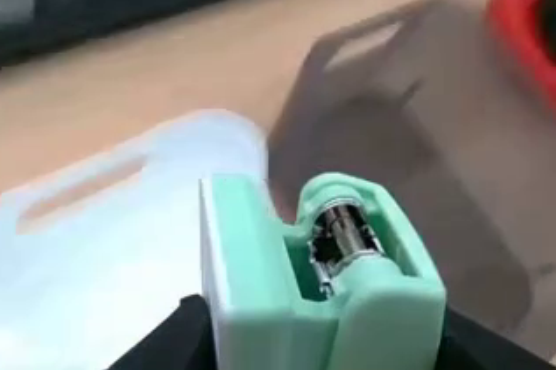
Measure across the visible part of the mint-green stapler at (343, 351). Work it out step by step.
Physical size ≈ 3.2 cm
Edge pixels: (218, 353), (435, 350)
Size in pixels = √((435 − 218)² + (353 − 350)²) = 217 px
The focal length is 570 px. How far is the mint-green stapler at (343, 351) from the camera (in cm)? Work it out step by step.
Distance = focal length × physical size ÷ size in pixels = 570 × 3.2 ÷ 217 = 8.4 cm
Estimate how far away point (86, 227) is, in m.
0.276
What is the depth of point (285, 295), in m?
0.081
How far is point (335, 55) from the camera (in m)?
0.292
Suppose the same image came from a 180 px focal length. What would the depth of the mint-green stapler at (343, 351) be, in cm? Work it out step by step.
Distance = focal length × physical size ÷ size in pixels = 180 × 3.2 ÷ 217 = 2.7 cm
